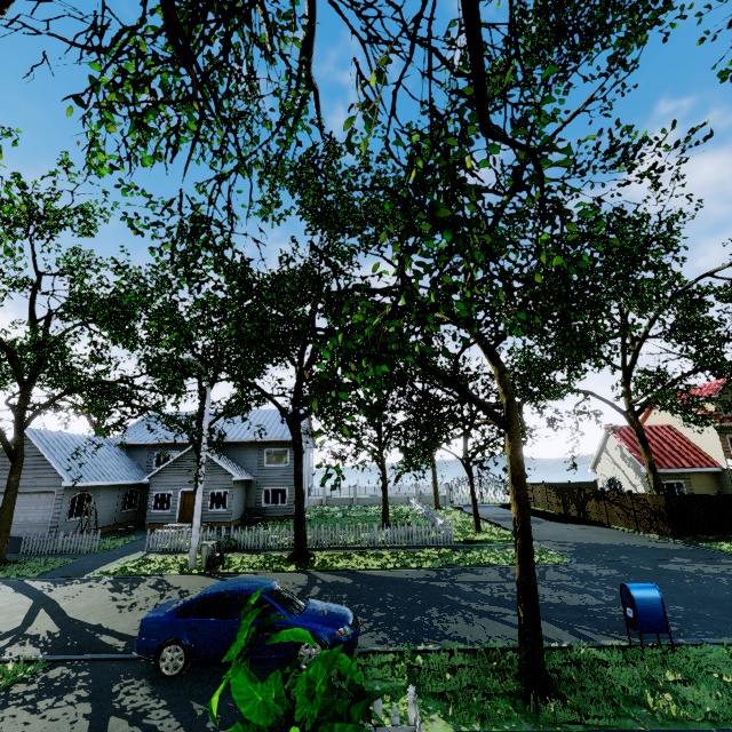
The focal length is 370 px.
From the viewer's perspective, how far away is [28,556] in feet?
60.6

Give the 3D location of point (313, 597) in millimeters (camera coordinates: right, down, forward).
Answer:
(-1667, 7421, 11727)

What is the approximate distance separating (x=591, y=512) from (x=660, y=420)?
1105 centimetres

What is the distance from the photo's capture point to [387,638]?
8.77m

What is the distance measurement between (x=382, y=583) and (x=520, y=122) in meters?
14.0

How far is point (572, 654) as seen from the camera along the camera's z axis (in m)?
7.59

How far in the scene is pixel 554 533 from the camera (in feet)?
72.1

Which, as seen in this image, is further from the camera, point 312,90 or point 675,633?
point 675,633

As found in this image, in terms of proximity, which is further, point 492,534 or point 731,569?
point 492,534

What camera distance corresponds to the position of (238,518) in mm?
27203

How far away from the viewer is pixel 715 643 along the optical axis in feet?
26.5

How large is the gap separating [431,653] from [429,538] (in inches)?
503

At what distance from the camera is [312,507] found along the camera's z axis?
3800cm

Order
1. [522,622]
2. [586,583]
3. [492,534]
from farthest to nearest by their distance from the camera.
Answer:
[492,534] → [586,583] → [522,622]

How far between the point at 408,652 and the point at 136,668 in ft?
18.7

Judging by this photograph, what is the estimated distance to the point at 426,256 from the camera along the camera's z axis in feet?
9.44

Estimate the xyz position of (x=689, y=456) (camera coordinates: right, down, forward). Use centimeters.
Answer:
(2315, 651, 2622)

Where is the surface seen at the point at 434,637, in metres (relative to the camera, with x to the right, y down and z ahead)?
(1.63, 6.51, 8.77)

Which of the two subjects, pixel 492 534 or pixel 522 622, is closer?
pixel 522 622

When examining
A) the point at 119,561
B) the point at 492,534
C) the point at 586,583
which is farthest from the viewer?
the point at 492,534

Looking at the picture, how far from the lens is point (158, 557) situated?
1756 centimetres

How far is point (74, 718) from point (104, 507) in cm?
2323

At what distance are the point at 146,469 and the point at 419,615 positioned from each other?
2742cm
